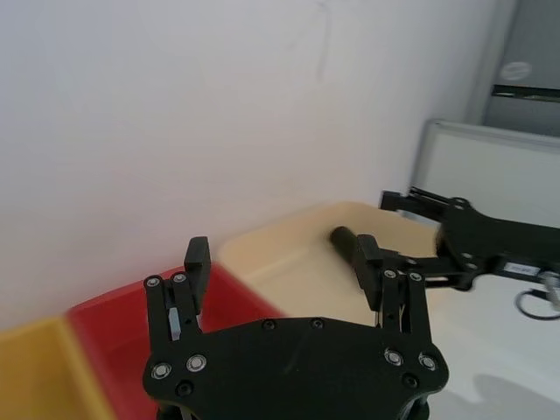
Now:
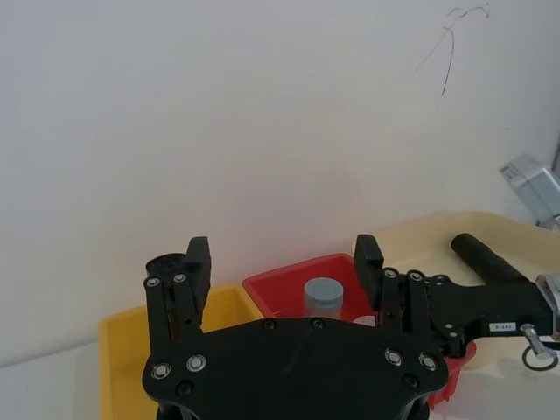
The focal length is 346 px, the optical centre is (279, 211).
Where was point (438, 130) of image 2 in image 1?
[315, 115]
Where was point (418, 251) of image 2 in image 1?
[296, 248]
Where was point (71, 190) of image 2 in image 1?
out of view
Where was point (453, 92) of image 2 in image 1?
[329, 73]
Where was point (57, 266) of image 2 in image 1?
out of view
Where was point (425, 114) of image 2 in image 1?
[300, 95]
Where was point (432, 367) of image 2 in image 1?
on the gripper
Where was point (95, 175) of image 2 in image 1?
out of view
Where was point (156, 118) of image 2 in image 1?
out of view
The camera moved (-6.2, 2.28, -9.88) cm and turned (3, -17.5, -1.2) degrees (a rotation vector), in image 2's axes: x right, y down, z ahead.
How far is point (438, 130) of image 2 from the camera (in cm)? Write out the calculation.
In image 1: (315, 115)
Lens distortion: small
Without the rotation = (315, 115) rotated by (-3, 17.5, 1.2) degrees = (430, 129)
Disparity in x = 430 - 438 = -8 px, too small to triangulate
Estimated depth ≈ 62.9 cm
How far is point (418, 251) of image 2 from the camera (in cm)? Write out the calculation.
In image 1: (296, 248)
Lens distortion: small
Without the rotation = (296, 248) rotated by (-3, 17.5, 1.2) degrees = (407, 271)
Disparity in y = 271 - 251 = 20 px
Pixels from centre = 271 - 211 = 60 px
Depth = (focal length * move down - pixels from centre * move ahead) / disparity = (346 * 2.28 - 60 * (-9.88)) / 20 = (788.88 - (-592.8)) / 20 = 1381.68 / 20 = 69.1 cm
